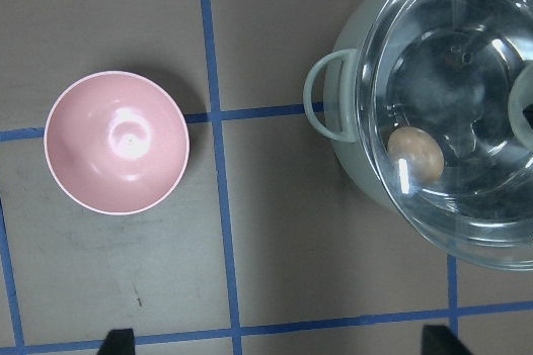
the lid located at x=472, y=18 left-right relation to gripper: right
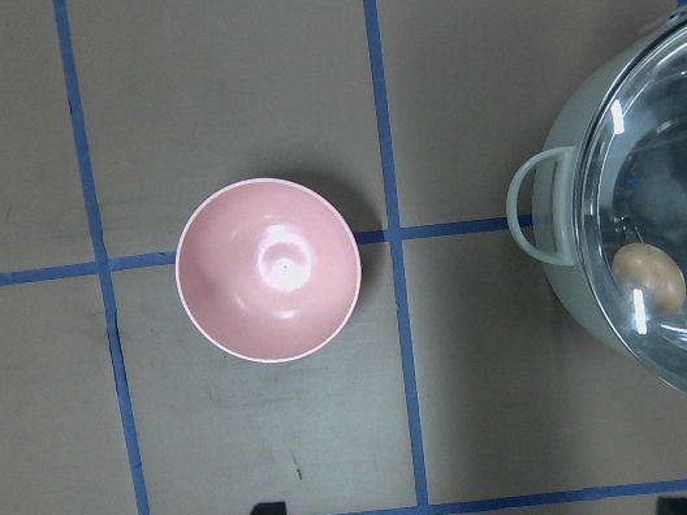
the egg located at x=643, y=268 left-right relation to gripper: right
